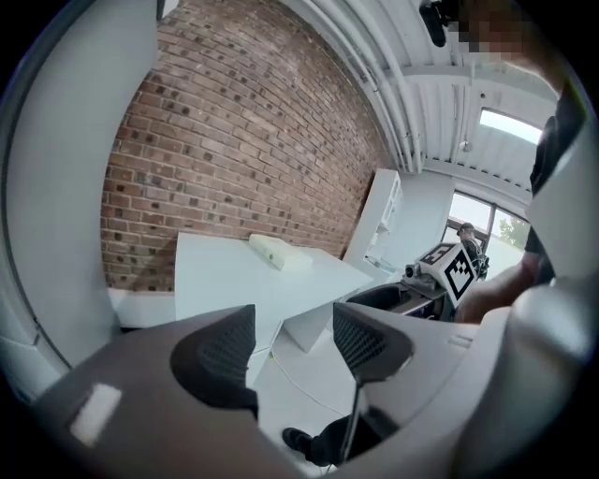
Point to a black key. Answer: Black key not found
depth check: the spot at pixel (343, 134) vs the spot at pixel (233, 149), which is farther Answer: The spot at pixel (343, 134)
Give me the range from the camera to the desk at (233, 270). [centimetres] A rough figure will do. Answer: 51 centimeters
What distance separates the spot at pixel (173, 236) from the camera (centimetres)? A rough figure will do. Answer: 59 centimeters
